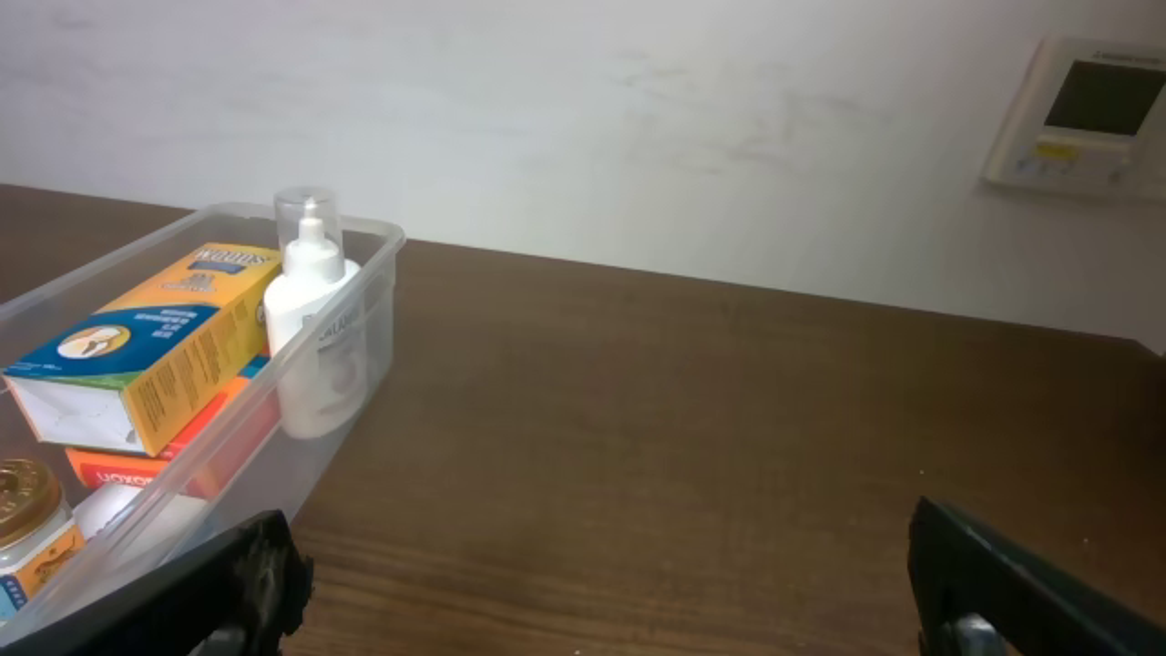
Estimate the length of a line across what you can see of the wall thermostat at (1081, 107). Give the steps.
Physical span: about 12.9 cm
Endpoints: (1074, 192), (1087, 41)
Span in pixels = sqrt((1087 - 1074)^2 + (192 - 41)^2) = 152 px
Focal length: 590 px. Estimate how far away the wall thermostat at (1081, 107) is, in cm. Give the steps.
Distance = focal length * physical span / span in pixels = 590 * 12.9 / 152 = 50.1 cm
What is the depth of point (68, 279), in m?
0.285
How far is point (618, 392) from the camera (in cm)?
42.8
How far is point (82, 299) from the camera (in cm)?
29.2
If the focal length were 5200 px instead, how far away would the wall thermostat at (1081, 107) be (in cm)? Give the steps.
Distance = focal length * physical span / span in pixels = 5200 * 12.9 / 152 = 441.3 cm
